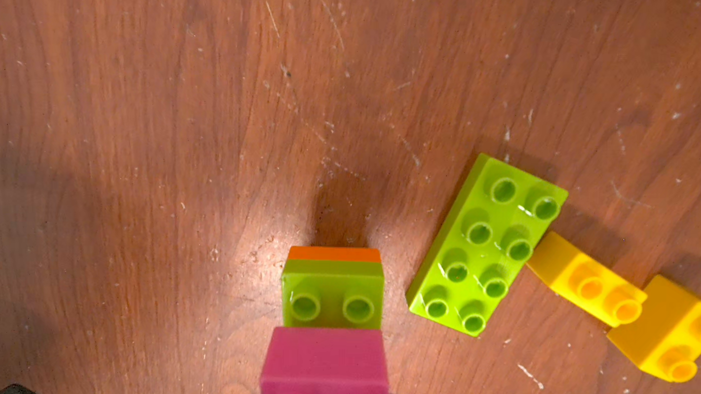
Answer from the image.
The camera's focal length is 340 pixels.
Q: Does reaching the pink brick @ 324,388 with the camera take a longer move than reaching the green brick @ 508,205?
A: No.
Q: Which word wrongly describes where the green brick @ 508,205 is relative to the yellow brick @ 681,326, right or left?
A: Right.
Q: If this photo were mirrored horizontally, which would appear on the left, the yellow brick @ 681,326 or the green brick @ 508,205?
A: The yellow brick.
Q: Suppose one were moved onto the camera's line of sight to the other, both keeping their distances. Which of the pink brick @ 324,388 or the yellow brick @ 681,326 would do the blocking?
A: The pink brick.
